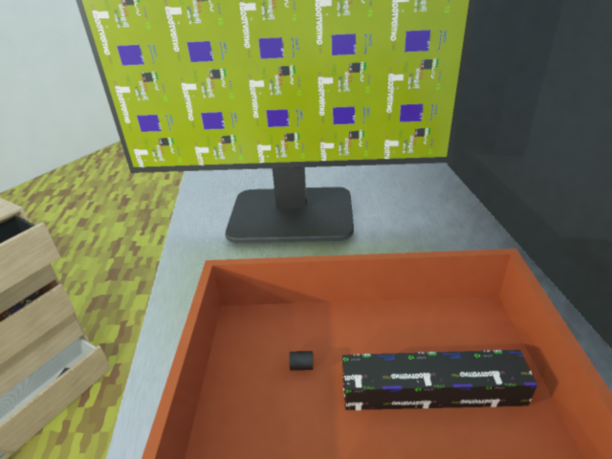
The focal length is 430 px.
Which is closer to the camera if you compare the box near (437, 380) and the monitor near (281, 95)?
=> The box, I think.
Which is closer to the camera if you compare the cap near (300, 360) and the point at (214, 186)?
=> The cap near (300, 360), I think.
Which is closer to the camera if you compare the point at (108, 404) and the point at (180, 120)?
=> The point at (180, 120), I think.
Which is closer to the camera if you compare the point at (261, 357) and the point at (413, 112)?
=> The point at (261, 357), I think.
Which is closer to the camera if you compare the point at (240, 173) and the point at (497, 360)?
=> The point at (497, 360), I think.
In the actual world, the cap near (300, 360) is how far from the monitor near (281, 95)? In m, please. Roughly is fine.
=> My estimate is 0.39 m.
